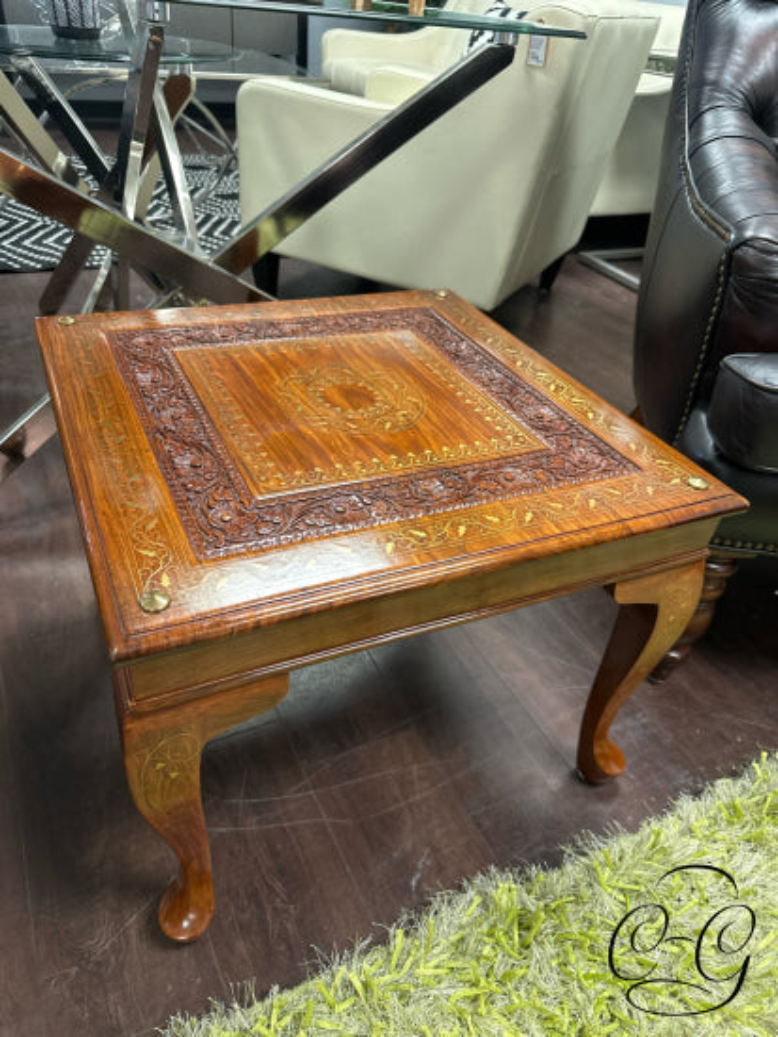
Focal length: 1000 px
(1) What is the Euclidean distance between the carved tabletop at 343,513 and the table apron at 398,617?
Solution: 10.4 centimetres
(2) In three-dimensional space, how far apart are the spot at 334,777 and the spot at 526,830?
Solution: 22.6 centimetres
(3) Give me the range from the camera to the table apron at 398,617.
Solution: 86.7 centimetres
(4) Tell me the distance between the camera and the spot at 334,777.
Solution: 115.5 centimetres
